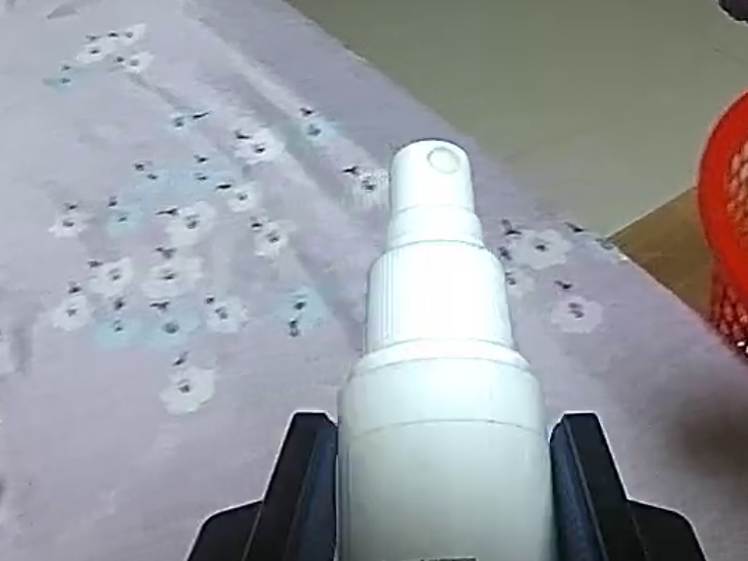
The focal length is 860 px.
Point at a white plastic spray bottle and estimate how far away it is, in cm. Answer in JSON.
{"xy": [455, 544], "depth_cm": 9.9}
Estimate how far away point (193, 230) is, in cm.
35.7
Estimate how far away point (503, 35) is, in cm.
186.1
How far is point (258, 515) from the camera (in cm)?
9.5
